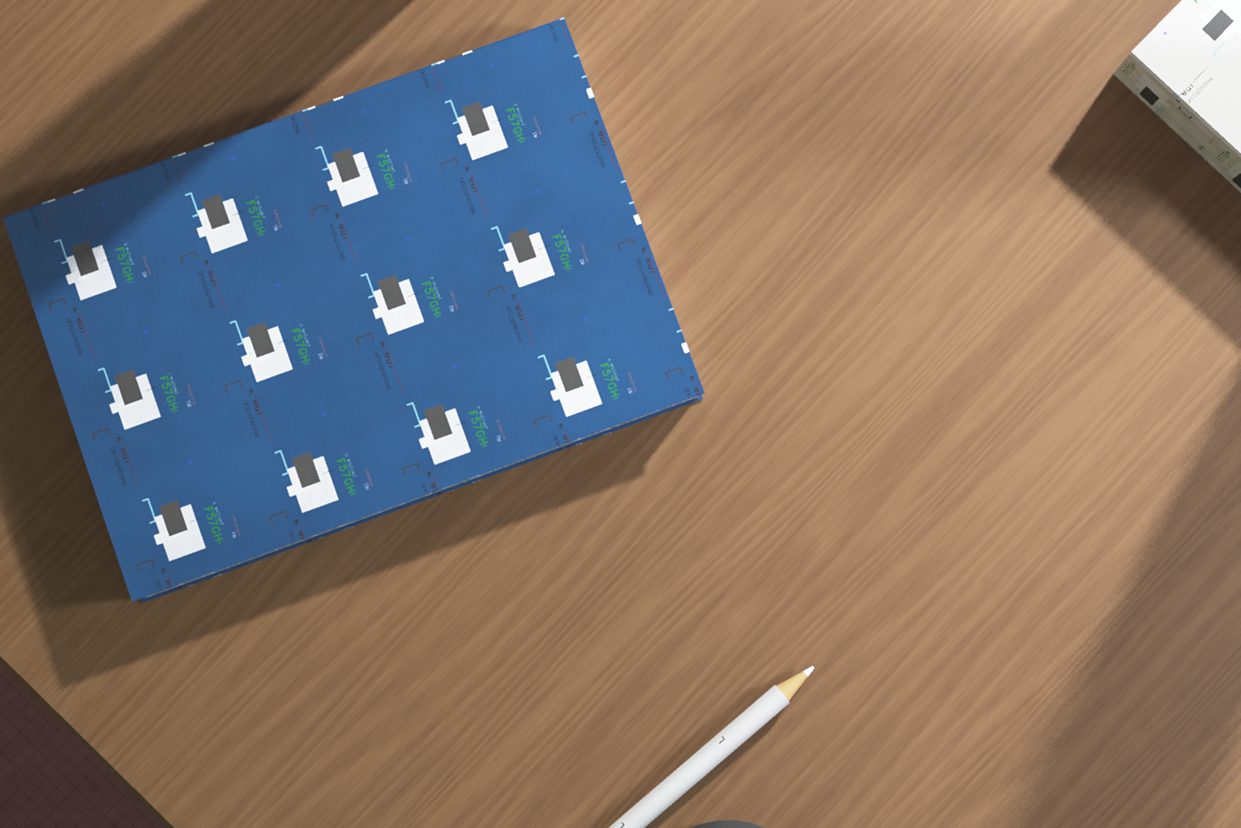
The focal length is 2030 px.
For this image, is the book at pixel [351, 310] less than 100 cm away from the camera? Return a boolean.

True

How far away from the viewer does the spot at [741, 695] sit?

About 81.5 cm

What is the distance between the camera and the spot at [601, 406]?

About 81.0 cm

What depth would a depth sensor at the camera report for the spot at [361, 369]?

About 81.2 cm

